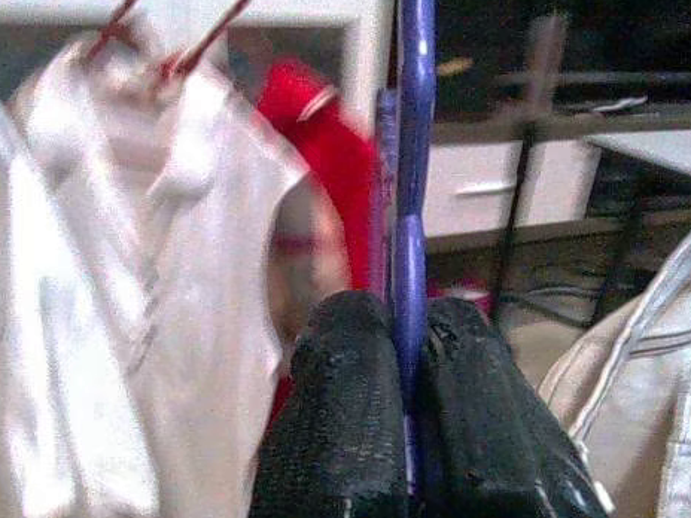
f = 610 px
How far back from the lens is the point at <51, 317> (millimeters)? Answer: 472mm or so.
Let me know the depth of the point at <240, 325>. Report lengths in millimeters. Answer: I'd say 522mm.
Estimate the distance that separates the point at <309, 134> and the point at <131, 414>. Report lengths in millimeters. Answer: About 269mm, straight-line.
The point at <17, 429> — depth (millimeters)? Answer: I'd say 536mm.
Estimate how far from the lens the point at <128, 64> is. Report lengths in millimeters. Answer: 501mm.
